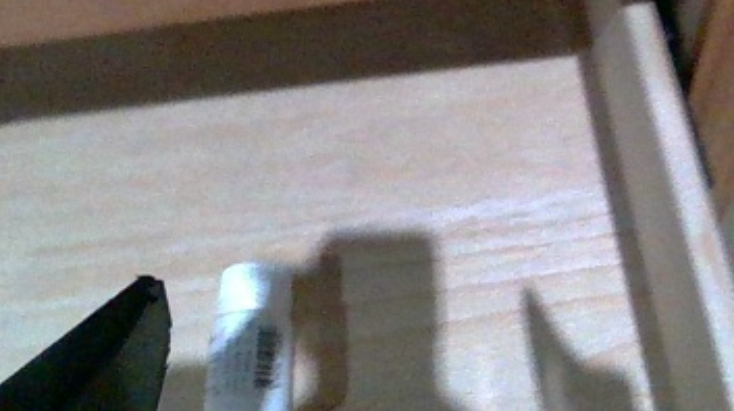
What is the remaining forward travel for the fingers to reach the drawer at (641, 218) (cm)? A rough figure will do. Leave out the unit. 18
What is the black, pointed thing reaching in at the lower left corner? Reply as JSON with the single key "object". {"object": "gripper finger"}
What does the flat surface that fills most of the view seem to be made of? It seems to be made of light-coloured wood or a wood-look board.
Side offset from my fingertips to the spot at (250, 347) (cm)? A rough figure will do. 7 left
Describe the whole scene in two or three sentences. The view looks down into what appears to be an open wooden drawer with a pale, grained bottom. A white cylindrical object with dark printing lies near the bottom edge, and a dark pointed gripper finger reaches in from the lower left. Dark shadows fall across the wood to the right of the white object and along the drawer's sides.
